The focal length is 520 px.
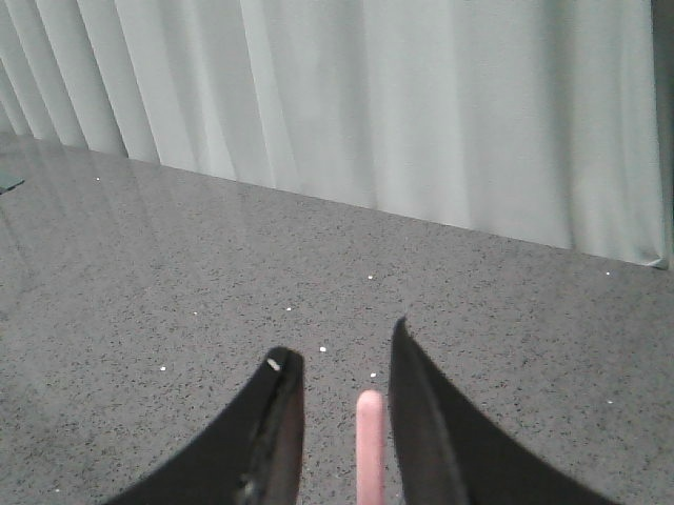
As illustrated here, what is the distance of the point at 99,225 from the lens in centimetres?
77.1

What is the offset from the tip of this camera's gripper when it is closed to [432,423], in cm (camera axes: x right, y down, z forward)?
(1.2, -0.4, -3.7)

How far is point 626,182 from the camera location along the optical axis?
50.4 centimetres

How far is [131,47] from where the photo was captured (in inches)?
34.18

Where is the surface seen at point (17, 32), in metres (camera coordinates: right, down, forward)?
(-0.656, -0.433, 1.084)

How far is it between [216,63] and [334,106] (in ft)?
0.712

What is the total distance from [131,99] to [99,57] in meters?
0.089

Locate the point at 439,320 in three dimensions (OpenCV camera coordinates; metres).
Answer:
(0.100, 0.075, 0.488)

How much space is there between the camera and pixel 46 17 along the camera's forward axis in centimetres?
98.3

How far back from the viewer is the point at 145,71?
0.877m

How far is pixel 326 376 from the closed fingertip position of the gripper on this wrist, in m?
0.337

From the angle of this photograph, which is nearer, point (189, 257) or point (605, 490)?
point (605, 490)

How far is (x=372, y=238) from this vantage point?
25.11 inches

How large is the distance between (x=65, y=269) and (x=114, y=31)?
44.8cm

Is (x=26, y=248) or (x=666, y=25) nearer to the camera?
(x=666, y=25)

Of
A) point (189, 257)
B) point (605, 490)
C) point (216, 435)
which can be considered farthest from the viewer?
point (189, 257)

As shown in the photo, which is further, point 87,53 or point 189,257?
point 87,53

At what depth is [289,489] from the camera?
0.318 ft

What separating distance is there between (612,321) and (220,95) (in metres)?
0.603

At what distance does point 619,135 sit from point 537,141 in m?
0.073

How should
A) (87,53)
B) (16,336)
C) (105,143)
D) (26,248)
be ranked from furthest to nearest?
(105,143), (87,53), (26,248), (16,336)

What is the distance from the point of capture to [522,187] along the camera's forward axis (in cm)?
56.7

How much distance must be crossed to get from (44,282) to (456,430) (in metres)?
0.678

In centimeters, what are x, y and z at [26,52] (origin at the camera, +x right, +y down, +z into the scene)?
(-64.0, -39.3, 109.1)

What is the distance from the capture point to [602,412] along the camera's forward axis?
37.8 centimetres

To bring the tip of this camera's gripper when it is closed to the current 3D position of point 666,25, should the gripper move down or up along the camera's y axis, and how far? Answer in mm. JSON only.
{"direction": "up", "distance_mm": 207}

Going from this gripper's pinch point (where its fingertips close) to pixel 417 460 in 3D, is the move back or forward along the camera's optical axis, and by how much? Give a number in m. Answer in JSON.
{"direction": "back", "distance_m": 0.030}
